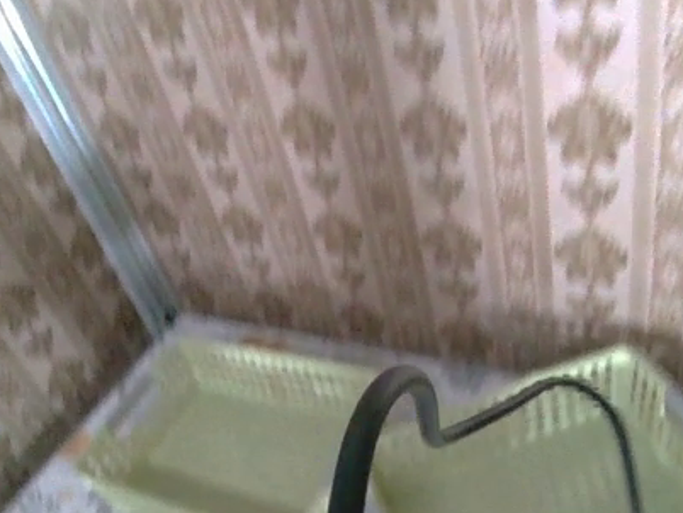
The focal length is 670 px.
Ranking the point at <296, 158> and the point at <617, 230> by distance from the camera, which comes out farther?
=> the point at <296, 158>
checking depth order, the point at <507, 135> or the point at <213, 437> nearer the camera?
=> the point at <507, 135>
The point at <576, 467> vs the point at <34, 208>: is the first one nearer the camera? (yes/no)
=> yes
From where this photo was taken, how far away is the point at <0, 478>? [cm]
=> 83.6cm
